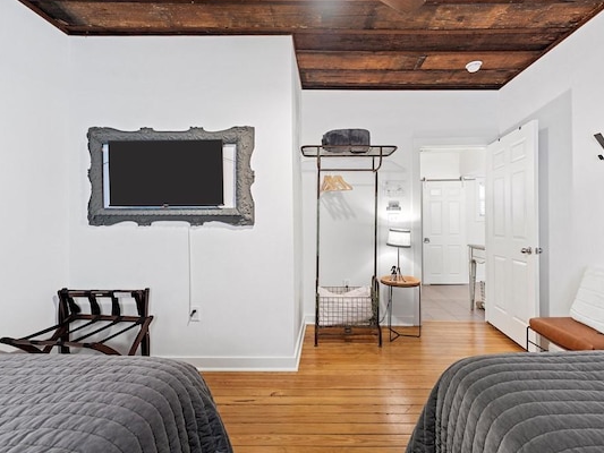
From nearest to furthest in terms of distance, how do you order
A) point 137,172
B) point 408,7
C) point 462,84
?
point 408,7
point 137,172
point 462,84

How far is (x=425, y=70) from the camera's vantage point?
305cm

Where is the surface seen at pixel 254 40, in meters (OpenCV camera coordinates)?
(-0.36, -1.46, 2.51)

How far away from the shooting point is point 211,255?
258 cm

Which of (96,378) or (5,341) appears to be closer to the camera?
(96,378)

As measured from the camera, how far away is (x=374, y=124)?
3.51 meters

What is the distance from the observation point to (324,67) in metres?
3.06

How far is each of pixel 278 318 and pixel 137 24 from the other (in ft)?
8.19

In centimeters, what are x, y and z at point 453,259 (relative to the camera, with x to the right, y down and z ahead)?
(283, 62, 572)

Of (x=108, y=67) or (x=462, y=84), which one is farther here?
(x=462, y=84)

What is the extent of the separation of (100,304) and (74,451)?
7.16 feet

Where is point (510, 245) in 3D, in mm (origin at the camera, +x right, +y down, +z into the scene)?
(2051, 182, 2988)

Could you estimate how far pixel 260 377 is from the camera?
2.45 m

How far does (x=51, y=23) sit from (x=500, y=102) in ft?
13.6

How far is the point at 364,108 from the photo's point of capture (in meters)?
3.50

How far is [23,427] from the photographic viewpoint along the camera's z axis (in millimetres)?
841

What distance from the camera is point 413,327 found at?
3.44 metres

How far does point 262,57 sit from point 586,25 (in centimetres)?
243

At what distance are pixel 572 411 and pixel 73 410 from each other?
1.36 metres

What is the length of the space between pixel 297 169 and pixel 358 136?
664 mm

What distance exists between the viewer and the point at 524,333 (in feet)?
9.14

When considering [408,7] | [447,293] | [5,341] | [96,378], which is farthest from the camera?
[447,293]

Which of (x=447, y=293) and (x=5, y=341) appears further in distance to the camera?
(x=447, y=293)
